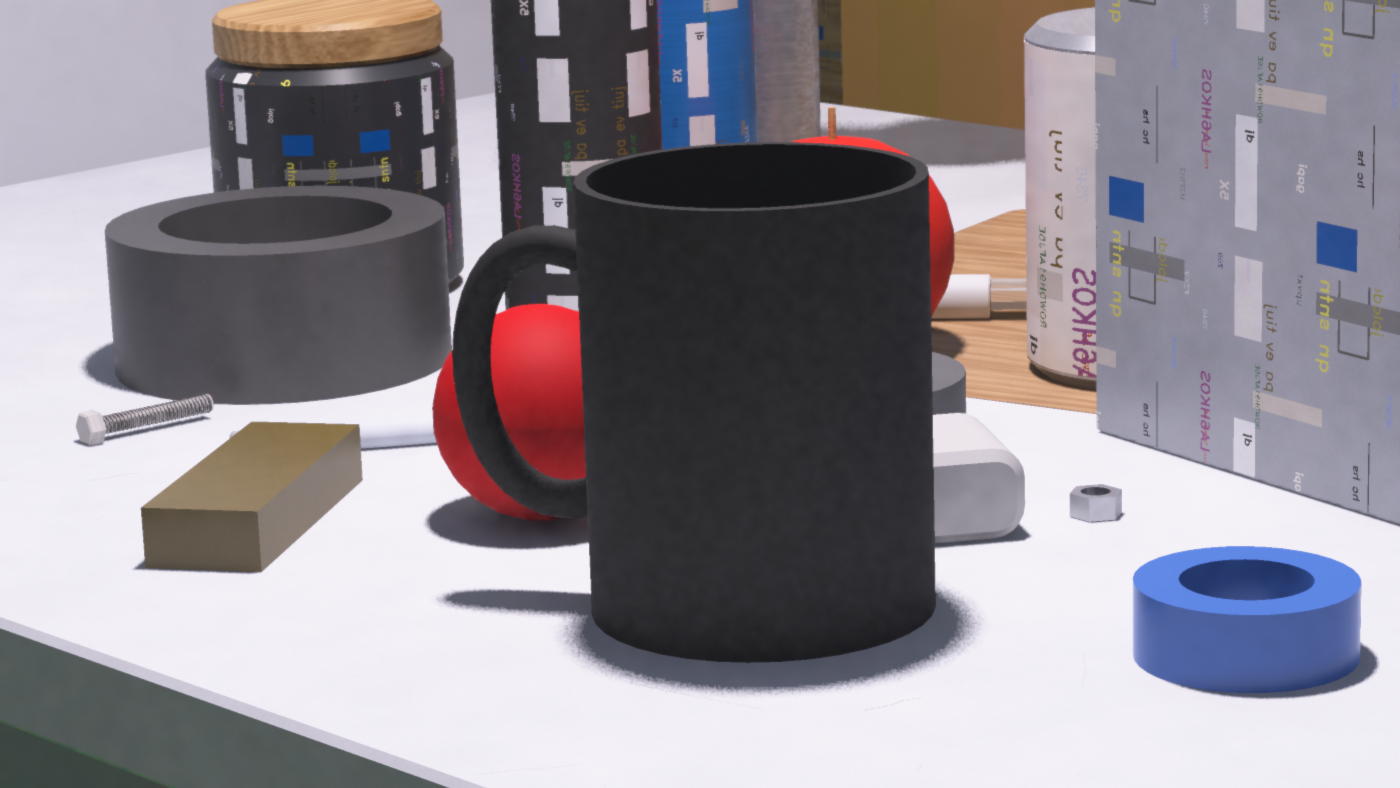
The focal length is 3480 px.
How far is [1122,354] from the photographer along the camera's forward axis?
1.012m

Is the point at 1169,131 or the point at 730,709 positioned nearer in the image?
the point at 730,709

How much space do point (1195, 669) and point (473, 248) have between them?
0.551 metres

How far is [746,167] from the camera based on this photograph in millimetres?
892

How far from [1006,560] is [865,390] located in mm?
101

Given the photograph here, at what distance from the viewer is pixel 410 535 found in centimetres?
94.9

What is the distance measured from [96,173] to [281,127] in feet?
1.012

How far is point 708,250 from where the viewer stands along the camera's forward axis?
2.667 ft

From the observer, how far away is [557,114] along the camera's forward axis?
3.595 feet

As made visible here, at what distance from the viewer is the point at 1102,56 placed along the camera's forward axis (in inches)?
39.26

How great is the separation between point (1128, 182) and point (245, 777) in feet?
1.068

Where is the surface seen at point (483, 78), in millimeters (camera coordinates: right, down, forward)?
(-102, -149, 1639)

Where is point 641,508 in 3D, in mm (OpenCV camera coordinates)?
(-14, 28, 839)

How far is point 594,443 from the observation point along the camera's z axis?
0.852 meters

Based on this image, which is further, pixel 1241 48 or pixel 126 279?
pixel 126 279

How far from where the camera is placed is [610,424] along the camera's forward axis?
842 mm

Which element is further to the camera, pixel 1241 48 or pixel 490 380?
pixel 1241 48
